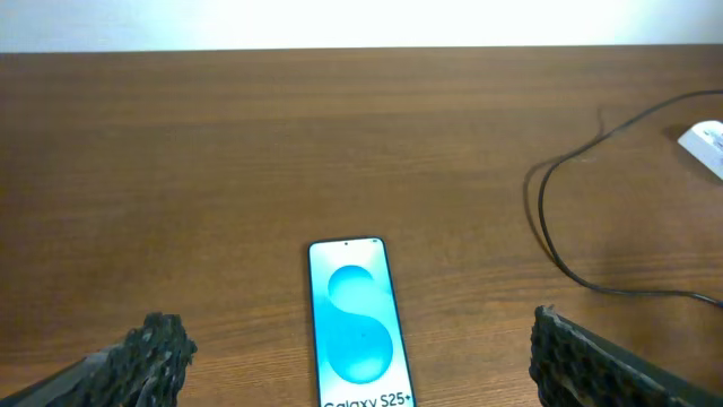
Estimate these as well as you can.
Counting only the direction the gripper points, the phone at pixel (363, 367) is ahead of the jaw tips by 5.4 in.
